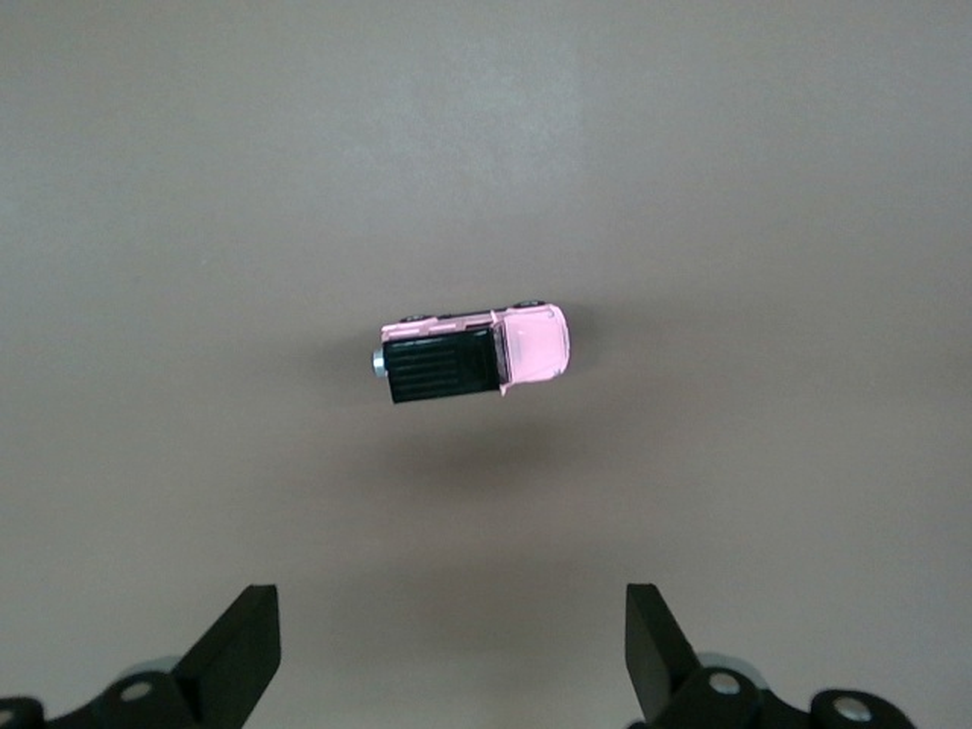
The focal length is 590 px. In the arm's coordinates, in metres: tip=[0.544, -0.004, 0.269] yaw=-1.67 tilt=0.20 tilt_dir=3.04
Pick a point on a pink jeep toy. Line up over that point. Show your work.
Pink jeep toy: pixel (447, 356)
Where the gripper would land: (473, 369)
Gap right in the picture ~ -0.016 m
Gap up in the picture ~ 0.009 m
Picture right, in the arm's axes = (cos(yaw), sin(yaw)) = (cos(-1.67), sin(-1.67)) = (-0.099, -0.995)
Picture up, in the arm's axes = (-sin(yaw), cos(yaw)) = (0.995, -0.099)
Move = gap right * picture right + gap up * picture up = -0.016 * (-0.099, -0.995) + 0.009 * (0.995, -0.099) = (0.011, 0.015) m
Target = tip + move = (0.544, -0.004) + (0.011, 0.015) = (0.555, 0.011) m
Distance to move = sqrt(0.011**2 + 0.015**2) = 0.019 m
Lined up before the move (within 0.02 m)? 0.019 < 0.02, so yes
